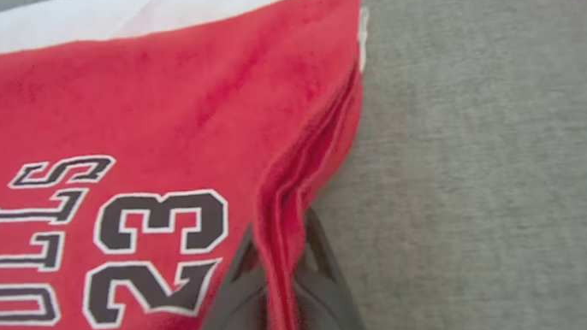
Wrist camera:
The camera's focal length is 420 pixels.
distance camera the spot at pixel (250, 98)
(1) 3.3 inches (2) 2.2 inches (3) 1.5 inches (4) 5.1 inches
(4)
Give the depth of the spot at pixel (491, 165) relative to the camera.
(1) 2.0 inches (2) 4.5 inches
(2)
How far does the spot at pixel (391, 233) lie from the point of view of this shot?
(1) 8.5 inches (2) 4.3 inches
(2)
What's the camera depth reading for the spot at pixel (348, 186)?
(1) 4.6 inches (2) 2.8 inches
(1)
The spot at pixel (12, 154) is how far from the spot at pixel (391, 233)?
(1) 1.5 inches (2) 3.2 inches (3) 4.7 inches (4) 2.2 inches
(3)
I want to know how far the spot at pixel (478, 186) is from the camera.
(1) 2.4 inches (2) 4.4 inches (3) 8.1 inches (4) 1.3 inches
(2)
